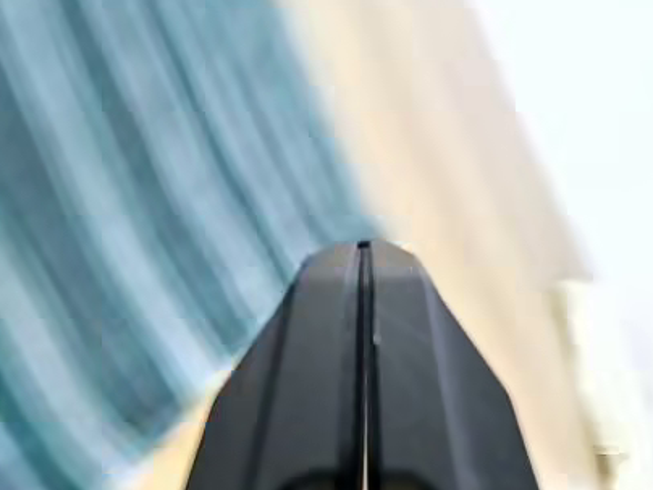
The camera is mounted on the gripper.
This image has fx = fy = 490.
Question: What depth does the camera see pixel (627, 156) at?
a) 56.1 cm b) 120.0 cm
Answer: a) 56.1 cm

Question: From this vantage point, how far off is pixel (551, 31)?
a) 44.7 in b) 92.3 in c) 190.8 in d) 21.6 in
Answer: d) 21.6 in

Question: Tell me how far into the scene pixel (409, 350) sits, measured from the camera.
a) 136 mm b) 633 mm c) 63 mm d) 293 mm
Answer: c) 63 mm

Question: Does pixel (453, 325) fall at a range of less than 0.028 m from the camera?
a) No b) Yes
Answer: a) No

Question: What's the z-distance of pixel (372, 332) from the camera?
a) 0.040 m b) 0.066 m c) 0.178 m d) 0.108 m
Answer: b) 0.066 m

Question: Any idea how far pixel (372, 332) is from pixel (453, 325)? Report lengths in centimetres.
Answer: 1.2 cm.

